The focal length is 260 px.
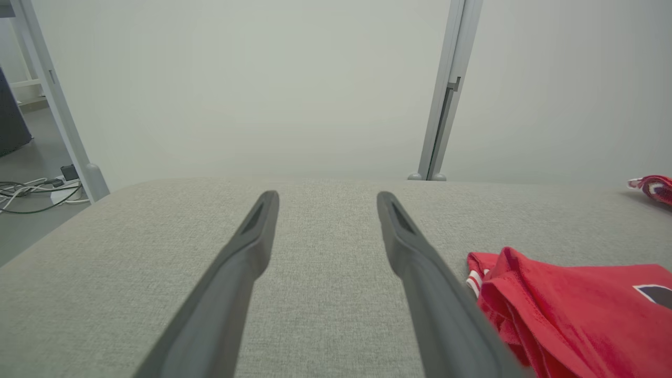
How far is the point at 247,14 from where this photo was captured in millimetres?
582

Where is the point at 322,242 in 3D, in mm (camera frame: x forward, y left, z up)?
(283, 15, -70)

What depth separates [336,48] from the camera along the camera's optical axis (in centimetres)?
60.8

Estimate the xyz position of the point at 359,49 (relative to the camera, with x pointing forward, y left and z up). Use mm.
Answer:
(607, -55, 309)

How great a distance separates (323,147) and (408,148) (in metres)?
0.239

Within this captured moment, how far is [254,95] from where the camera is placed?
66.7 centimetres

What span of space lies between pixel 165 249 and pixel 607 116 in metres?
1.023

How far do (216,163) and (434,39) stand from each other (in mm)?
670

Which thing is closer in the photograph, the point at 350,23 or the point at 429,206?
the point at 429,206

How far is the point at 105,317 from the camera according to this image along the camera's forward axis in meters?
0.201

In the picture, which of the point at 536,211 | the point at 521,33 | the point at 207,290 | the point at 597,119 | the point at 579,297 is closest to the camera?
the point at 207,290

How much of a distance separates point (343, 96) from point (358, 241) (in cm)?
46.7

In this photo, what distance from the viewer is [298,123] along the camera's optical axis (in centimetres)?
69.5

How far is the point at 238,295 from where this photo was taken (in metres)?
0.064

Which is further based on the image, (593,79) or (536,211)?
(593,79)

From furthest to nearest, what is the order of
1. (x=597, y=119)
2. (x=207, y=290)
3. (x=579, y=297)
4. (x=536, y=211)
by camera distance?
1. (x=597, y=119)
2. (x=536, y=211)
3. (x=579, y=297)
4. (x=207, y=290)

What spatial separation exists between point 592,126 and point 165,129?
1.188 meters

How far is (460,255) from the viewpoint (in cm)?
26.6

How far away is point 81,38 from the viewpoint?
61.5 centimetres

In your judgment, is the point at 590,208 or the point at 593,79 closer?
the point at 590,208

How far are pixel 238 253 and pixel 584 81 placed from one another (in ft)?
2.932

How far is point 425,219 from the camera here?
327 millimetres

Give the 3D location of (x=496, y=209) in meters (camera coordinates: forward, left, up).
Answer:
(0.353, -0.221, -0.042)
